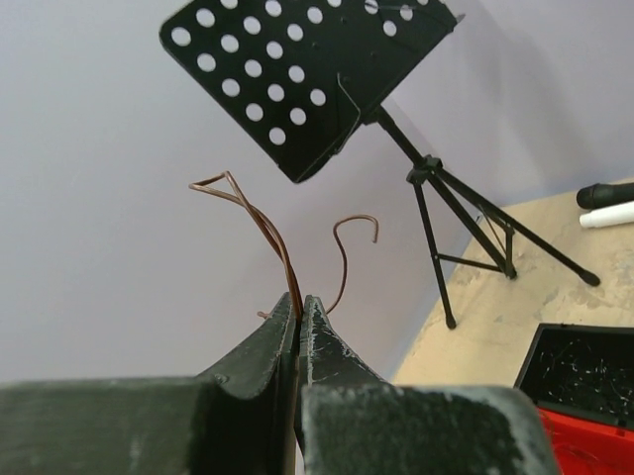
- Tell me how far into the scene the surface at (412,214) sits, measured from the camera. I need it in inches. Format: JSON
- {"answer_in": 36.3}
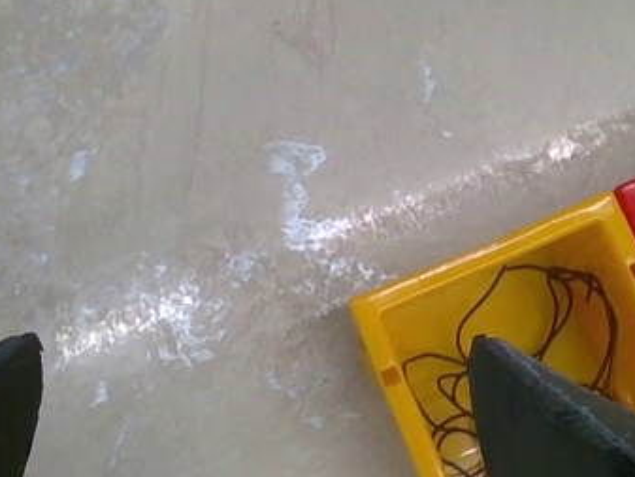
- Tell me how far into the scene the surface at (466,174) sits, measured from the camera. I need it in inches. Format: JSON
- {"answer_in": 15.1}
